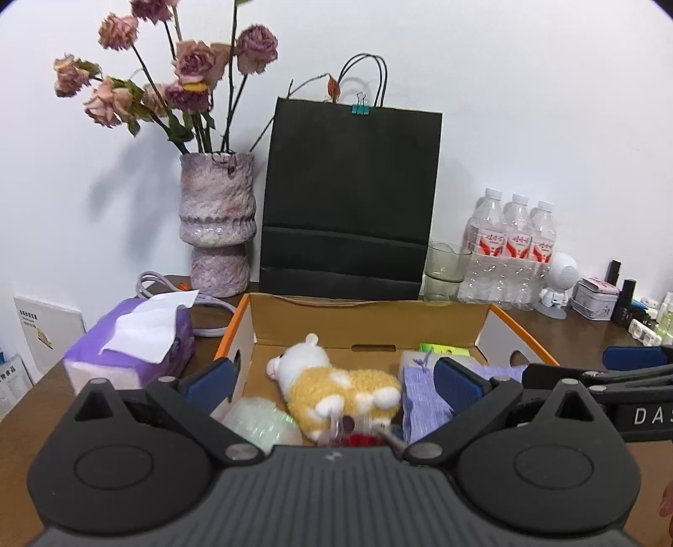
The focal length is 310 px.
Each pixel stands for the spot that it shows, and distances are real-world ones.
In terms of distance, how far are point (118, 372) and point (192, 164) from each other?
32.9 centimetres

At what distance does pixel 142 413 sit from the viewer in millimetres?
78

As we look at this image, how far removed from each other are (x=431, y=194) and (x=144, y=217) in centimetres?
56.9

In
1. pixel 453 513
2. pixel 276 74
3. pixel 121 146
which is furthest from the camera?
pixel 121 146

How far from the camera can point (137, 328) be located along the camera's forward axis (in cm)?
25.9

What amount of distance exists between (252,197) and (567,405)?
1.671 ft

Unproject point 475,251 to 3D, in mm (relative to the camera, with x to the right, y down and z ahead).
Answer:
(258, -57, 535)

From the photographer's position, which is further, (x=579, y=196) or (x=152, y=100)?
(x=579, y=196)

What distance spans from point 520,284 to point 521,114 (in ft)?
1.136

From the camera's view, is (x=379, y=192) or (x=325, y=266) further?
(x=325, y=266)

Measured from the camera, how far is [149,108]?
363mm

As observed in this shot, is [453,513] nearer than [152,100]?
Yes

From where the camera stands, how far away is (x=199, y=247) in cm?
46.9

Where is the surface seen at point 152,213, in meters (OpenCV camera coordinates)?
(-0.386, -0.146, 0.576)

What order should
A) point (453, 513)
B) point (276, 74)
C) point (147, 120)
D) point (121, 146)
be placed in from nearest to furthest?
point (453, 513) < point (147, 120) < point (276, 74) < point (121, 146)

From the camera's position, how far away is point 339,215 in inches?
18.25

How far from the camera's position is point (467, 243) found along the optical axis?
566 mm

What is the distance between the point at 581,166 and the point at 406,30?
0.468m

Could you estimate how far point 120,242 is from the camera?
1.968 feet

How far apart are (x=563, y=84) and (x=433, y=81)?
31.8 centimetres

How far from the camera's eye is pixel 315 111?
0.419 meters

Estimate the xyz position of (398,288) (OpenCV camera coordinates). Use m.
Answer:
(0.100, 0.010, 0.491)

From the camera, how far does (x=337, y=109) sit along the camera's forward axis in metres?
0.421
